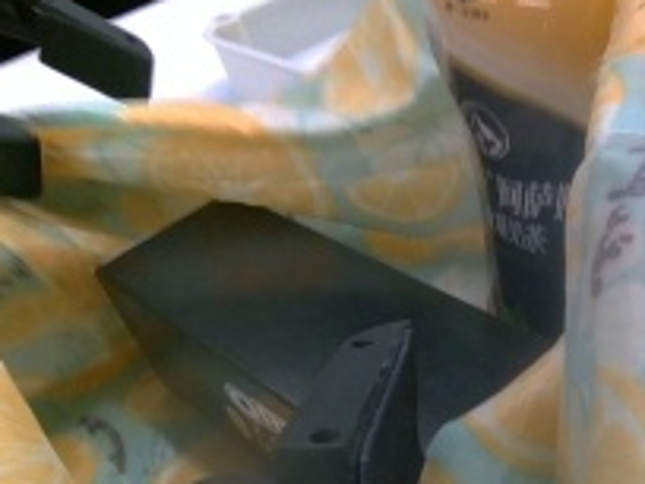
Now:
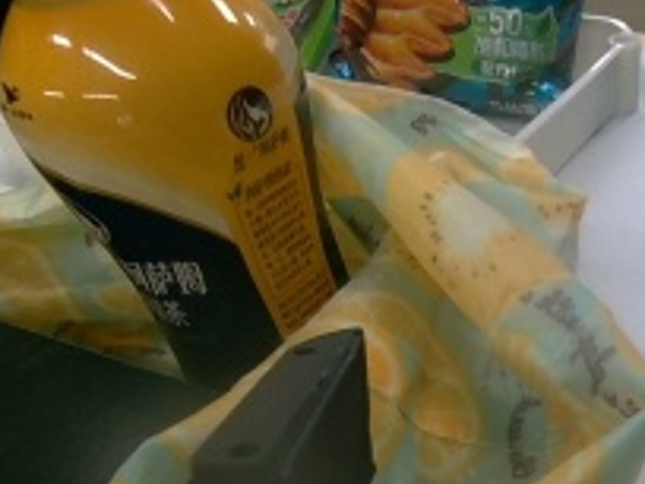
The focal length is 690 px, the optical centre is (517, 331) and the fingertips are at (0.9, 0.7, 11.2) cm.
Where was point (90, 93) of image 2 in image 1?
out of view
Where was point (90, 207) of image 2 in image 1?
[503, 116]
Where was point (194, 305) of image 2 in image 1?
[556, 231]
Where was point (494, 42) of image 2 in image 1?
out of view
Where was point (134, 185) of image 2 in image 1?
[566, 96]
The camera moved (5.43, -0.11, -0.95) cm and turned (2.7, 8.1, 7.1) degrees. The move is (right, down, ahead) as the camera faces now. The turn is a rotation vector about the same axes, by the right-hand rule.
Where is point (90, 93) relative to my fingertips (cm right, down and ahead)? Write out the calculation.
In image 1: out of view, so can't triangulate
Depth by eye ≈ 12.6 cm
Right of the camera = (x − centre x) × depth / focal length = (90 − 517) × 12.6 / 690 = -7.8 cm
Down from the camera = (y − centre y) × depth / focal length = (93 − 331) × 12.6 / 690 = -4.3 cm
Offset = (right, down, depth) − fingertips = (-7.8, -4.3, 12.6) − (0.9, 0.7, 11.2) = (-8.7, -5.0, 1.4) cm
Between the fingers? no
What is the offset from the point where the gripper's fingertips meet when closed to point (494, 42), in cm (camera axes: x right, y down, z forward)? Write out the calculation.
In image 1: out of view, so can't triangulate
Depth by eye ≈ 32.0 cm
Right of the camera = (x − centre x) × depth / focal length = (494 − 517) × 32.0 / 690 = -1.1 cm
Down from the camera = (y − centre y) × depth / focal length = (42 − 331) × 32.0 / 690 = -13.4 cm
Offset = (right, down, depth) − fingertips = (-1.1, -13.4, 32.0) − (0.9, 0.7, 11.2) = (-2.0, -14.1, 20.8) cm
Between the fingers? no
